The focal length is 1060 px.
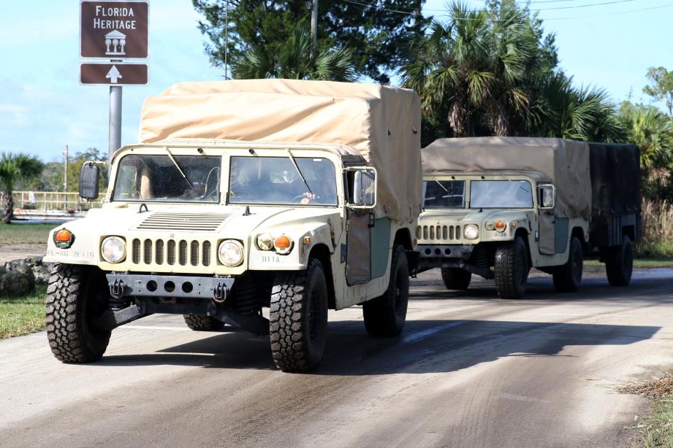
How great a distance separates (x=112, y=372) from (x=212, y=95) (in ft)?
10.6

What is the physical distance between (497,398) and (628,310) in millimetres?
8049

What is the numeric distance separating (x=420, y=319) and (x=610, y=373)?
172 inches

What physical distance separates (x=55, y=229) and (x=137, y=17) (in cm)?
398

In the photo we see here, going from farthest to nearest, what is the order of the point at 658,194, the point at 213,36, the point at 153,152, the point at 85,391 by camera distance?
the point at 213,36, the point at 658,194, the point at 153,152, the point at 85,391

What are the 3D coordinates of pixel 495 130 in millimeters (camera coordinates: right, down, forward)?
(4229, -2493, 28097)

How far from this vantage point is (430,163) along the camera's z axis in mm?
18289

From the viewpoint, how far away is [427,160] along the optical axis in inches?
721

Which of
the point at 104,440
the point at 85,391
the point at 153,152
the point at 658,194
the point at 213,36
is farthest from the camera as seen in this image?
the point at 213,36

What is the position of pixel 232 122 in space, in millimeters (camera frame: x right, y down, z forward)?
(-1006, -981, 10246)

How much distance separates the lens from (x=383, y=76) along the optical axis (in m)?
41.9

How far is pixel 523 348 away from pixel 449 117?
18620 mm

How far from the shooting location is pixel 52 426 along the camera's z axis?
6.44 m

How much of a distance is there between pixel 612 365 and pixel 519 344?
4.92 ft

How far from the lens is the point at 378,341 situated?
10.9 m

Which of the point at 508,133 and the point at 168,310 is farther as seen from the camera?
the point at 508,133

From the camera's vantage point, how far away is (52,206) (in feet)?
180

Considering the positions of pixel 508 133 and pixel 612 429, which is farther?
pixel 508 133

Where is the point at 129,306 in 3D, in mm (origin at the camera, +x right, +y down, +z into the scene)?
(-1680, 674, 8586)

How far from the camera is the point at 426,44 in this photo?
92.9 feet

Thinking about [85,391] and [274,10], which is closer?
[85,391]

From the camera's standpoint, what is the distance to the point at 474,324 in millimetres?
12625

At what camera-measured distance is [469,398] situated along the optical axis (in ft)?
25.1
